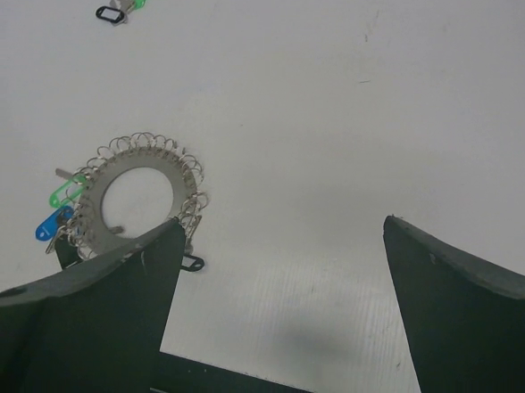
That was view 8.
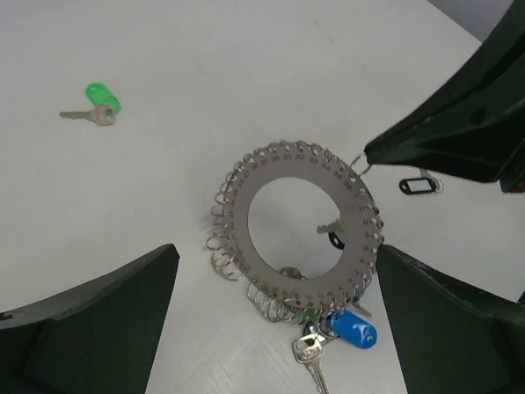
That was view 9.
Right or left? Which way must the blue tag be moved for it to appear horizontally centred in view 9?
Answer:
Left.
